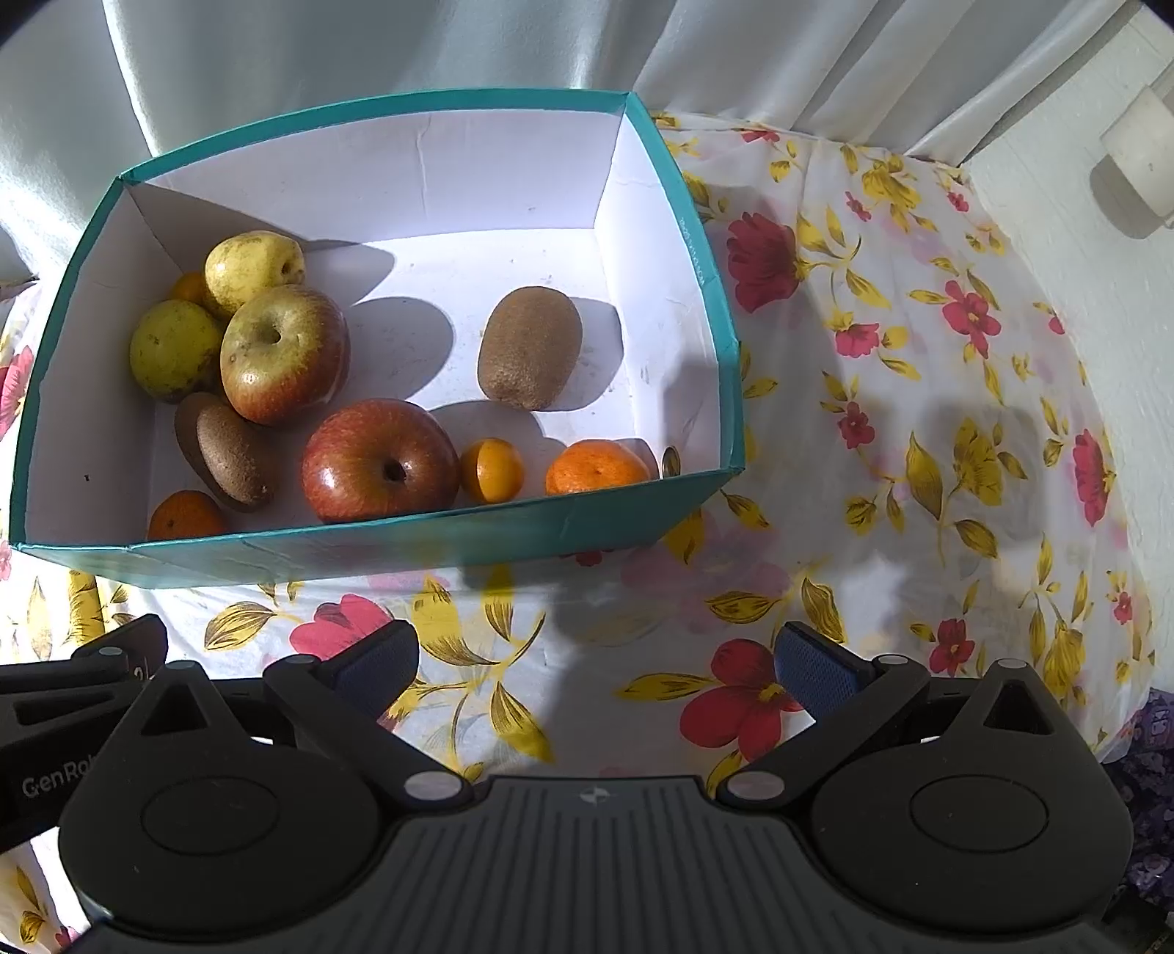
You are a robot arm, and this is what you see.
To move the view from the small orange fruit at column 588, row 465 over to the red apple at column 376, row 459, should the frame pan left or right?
left
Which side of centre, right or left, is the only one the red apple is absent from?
right
